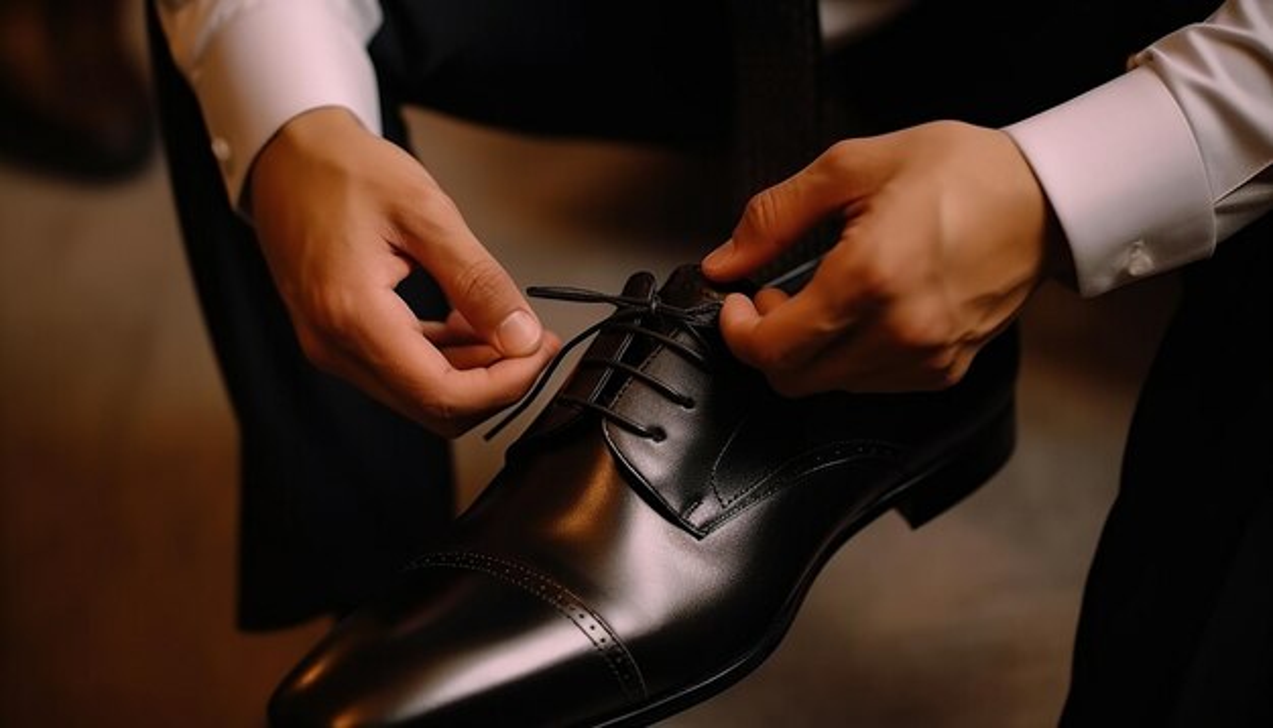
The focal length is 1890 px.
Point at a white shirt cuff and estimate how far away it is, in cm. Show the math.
Location: (1123, 182)
Edge pixels: (1084, 94), (1162, 271)
Apparent span = √((1162 - 1084)² + (271 - 94)²) = 193 px
Actual span ≈ 7.0 cm
Depth = focal length · actual span / apparent span = 1890 · 7.0 / 193 = 68.5 cm
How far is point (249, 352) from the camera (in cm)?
89.5
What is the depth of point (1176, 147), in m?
0.683
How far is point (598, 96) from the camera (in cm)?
93.6
